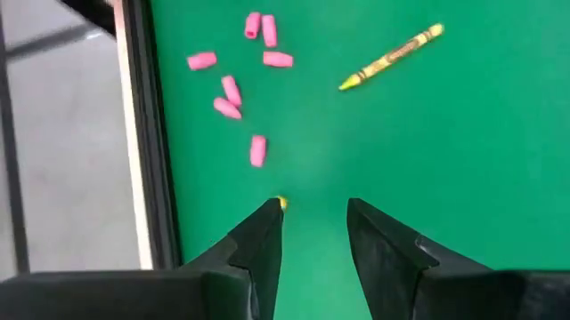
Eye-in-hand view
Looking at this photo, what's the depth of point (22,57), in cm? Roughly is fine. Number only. 132
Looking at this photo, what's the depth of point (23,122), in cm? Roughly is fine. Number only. 129
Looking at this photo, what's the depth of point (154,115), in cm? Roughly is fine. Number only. 27
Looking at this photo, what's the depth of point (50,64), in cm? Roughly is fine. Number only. 128
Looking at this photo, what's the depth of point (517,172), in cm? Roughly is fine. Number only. 22
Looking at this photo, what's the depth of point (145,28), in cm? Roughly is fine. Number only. 28
